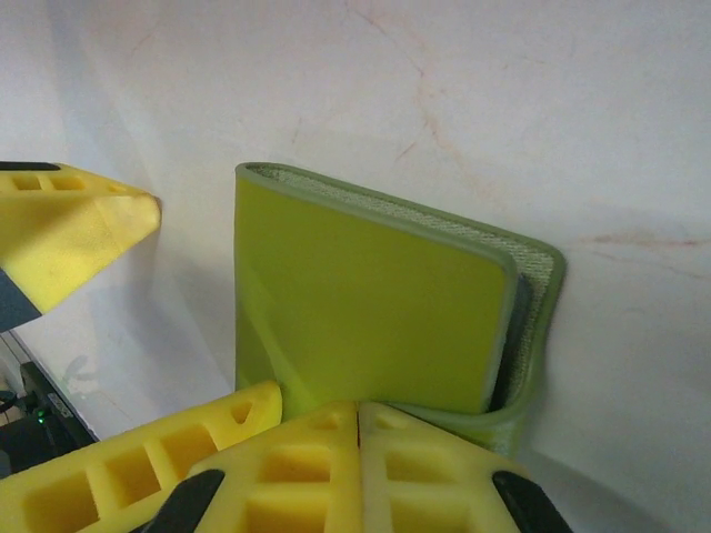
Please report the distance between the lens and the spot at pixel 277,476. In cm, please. 7.3
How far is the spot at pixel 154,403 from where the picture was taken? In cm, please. 22.3
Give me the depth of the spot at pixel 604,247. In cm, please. 7.1
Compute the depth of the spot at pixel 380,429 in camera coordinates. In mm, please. 78
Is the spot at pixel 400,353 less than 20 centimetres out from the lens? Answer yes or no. Yes.
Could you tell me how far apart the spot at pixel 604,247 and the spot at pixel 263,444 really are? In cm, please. 6.5
